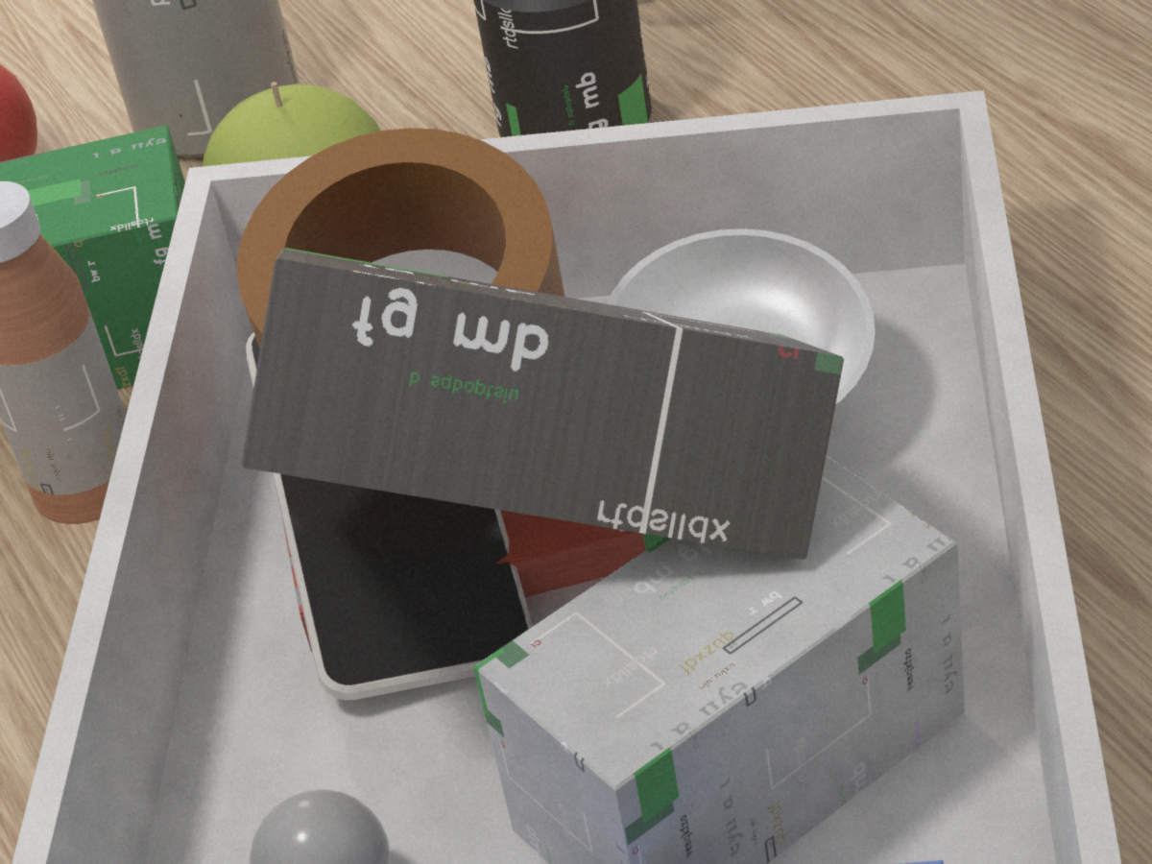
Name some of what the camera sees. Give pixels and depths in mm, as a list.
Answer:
- box (729, 689): 668 mm

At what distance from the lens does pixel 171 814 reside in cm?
76.3

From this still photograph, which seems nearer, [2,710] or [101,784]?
[101,784]

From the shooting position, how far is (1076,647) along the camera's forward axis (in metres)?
0.668

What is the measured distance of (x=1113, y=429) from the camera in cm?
84.1

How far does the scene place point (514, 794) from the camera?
2.359 feet

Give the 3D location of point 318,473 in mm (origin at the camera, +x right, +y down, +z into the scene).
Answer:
(-73, 12, 677)

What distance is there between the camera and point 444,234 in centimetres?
85.3

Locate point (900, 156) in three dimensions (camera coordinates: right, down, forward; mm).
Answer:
(120, -102, 884)

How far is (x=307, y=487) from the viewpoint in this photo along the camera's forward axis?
0.814m

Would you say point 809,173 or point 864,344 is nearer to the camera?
point 864,344

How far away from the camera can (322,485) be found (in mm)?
814

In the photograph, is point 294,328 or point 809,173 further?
point 809,173

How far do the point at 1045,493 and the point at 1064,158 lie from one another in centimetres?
28.5

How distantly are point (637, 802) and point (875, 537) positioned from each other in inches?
4.39

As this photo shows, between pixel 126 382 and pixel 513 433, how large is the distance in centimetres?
29.7

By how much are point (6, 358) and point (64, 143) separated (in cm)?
26.9

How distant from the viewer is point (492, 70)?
989 mm
